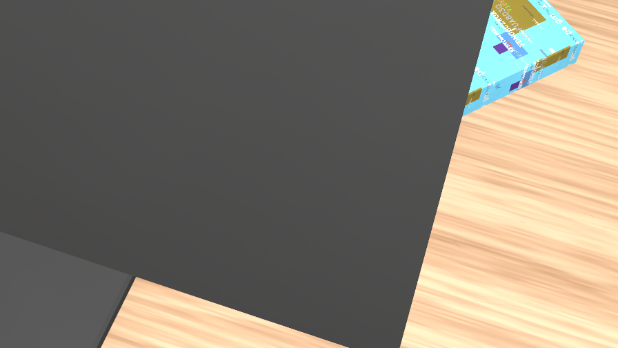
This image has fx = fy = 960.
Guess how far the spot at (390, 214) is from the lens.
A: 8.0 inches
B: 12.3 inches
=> B: 12.3 inches
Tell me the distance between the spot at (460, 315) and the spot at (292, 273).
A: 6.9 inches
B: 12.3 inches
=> A: 6.9 inches
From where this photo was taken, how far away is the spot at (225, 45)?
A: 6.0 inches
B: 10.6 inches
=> B: 10.6 inches
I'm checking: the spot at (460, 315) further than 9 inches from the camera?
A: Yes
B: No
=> A: Yes
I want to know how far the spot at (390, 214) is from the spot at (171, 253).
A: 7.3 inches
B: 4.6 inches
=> B: 4.6 inches
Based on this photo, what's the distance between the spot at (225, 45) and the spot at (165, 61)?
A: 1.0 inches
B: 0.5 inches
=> A: 1.0 inches
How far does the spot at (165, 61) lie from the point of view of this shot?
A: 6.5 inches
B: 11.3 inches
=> B: 11.3 inches
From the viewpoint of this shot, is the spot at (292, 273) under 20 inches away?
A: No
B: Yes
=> B: Yes
